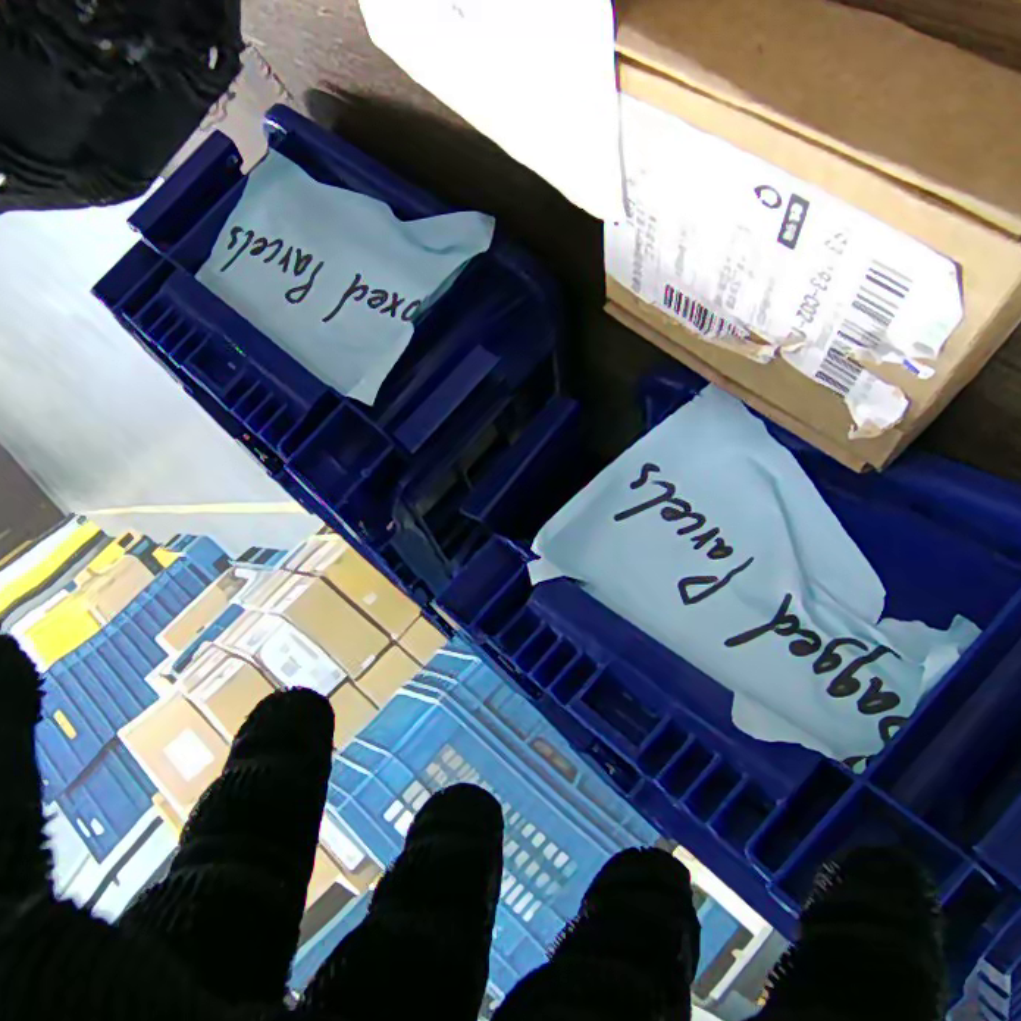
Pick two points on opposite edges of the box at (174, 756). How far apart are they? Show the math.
Physical size ≈ 5.9 cm
Endpoints: (148, 775), (214, 727)
Size in pixels = sqrt((214 - 148)^2 + (775 - 727)^2) = 82 px
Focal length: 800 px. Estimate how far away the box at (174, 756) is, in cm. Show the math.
Distance from the camera = focal length * physical size / size in pixels = 800 * 5.9 / 82 = 57.6 cm
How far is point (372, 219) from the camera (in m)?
0.37
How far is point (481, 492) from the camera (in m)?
0.34
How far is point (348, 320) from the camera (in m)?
0.35
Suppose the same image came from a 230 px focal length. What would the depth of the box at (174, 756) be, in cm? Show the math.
Distance from the camera = focal length * physical size / size in pixels = 230 * 5.9 / 82 = 16.5 cm
